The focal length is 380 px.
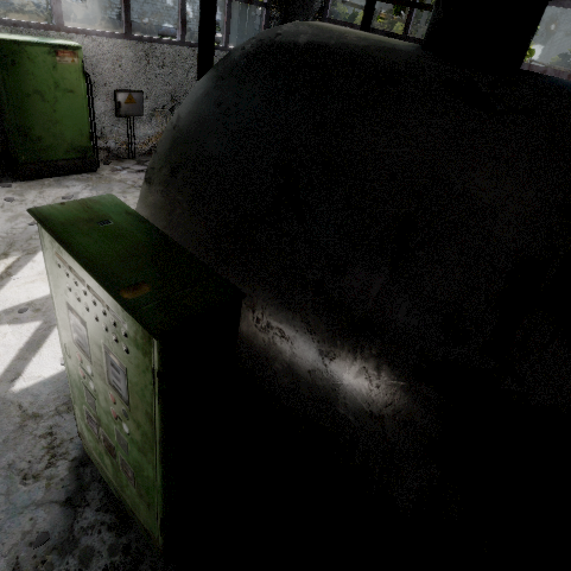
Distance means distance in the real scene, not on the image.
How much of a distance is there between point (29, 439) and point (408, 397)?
368cm

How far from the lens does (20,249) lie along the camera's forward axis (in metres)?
6.02

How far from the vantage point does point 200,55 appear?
294 cm

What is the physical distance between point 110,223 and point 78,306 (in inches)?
20.7

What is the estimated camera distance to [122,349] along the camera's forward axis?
7.03 ft

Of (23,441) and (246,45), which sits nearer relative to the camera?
(246,45)

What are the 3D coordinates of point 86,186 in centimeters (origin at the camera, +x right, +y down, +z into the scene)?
(-397, -202, 791)

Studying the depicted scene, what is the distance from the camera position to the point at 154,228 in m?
2.40

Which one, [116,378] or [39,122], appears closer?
[116,378]

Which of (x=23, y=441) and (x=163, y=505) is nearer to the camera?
(x=163, y=505)

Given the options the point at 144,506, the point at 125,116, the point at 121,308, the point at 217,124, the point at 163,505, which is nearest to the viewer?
the point at 121,308

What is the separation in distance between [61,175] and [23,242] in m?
2.59

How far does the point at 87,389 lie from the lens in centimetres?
294

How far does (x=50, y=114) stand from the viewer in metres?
7.38

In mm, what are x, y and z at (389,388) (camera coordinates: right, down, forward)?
(499, 477, 1796)

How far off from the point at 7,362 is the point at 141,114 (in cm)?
664

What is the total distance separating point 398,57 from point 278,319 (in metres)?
1.86

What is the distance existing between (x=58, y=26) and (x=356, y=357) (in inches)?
341

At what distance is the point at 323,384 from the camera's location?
6.74 feet

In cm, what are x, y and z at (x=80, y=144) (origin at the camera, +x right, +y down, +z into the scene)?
(-420, -295, 804)

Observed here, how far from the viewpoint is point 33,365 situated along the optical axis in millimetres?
4489

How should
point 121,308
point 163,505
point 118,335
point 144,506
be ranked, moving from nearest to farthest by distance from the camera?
point 121,308 → point 118,335 → point 163,505 → point 144,506

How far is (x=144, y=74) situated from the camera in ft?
28.1
